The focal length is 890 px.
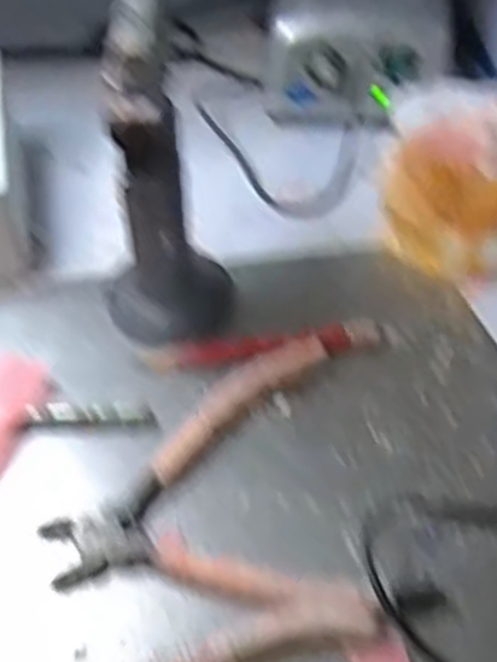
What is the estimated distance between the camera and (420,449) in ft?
1.213

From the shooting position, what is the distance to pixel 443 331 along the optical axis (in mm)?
414

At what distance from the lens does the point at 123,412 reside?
1.234 feet

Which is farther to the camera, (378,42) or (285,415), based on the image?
(378,42)

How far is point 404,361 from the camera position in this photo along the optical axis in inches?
15.69

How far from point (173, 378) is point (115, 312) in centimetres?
5.0

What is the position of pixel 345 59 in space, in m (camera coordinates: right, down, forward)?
(0.053, -0.150, 0.497)

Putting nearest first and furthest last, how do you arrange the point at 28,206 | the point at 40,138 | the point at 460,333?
the point at 460,333 < the point at 28,206 < the point at 40,138

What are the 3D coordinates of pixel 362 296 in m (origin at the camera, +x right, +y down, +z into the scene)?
(0.054, -0.016, 0.425)

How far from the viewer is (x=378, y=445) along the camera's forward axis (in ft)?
1.220

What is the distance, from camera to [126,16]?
320 mm

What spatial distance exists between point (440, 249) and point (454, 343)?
0.054 meters

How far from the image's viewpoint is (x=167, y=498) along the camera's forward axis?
35.2 centimetres

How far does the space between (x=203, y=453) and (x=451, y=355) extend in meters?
0.123

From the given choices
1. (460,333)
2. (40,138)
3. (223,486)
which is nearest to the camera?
(223,486)

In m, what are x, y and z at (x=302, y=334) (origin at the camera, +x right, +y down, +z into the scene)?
(0.024, 0.002, 0.398)

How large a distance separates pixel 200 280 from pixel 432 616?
18.4 cm

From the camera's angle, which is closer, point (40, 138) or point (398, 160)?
point (398, 160)

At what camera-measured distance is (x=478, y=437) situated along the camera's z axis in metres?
0.372

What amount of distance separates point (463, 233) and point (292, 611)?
20.8 centimetres

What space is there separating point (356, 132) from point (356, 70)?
0.034 meters

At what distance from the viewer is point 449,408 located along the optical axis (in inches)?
15.06
